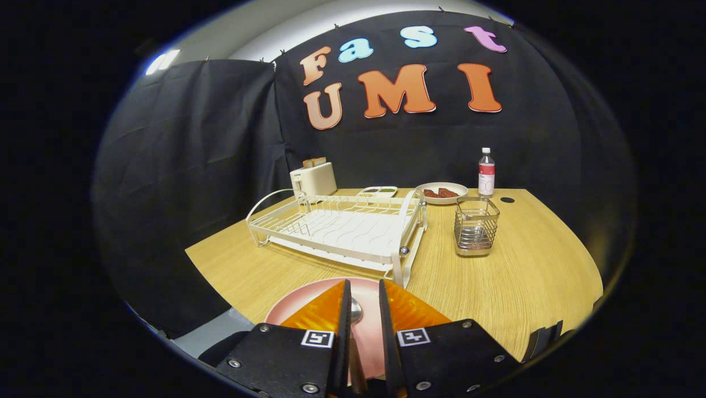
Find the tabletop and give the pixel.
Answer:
[522, 266]

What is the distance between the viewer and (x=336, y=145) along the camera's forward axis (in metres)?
0.949

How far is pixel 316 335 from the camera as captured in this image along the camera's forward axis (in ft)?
0.205

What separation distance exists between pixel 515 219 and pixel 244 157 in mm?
1247

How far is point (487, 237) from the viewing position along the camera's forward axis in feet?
0.822

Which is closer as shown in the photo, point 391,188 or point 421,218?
point 421,218

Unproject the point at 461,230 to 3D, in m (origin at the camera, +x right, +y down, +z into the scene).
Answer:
(0.180, 0.058, 0.271)

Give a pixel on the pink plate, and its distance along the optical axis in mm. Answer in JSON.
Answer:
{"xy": [298, 302], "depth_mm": 214}

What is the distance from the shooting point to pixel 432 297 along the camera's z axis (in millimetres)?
212

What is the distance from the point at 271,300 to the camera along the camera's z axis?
0.248 metres

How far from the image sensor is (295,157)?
111.7 centimetres

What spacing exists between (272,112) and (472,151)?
1153 mm

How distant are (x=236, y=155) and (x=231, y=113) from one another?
0.307m

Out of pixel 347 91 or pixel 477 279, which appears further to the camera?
pixel 347 91

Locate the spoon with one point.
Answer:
[355,310]

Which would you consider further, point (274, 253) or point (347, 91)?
point (347, 91)

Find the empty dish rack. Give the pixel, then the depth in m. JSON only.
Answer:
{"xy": [339, 227], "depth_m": 0.469}

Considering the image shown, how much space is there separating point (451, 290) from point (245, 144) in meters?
1.173

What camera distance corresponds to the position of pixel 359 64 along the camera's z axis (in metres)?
0.707

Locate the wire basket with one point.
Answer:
(476, 225)

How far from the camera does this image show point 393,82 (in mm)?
678

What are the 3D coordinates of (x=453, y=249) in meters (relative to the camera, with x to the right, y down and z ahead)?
(0.191, 0.110, 0.309)
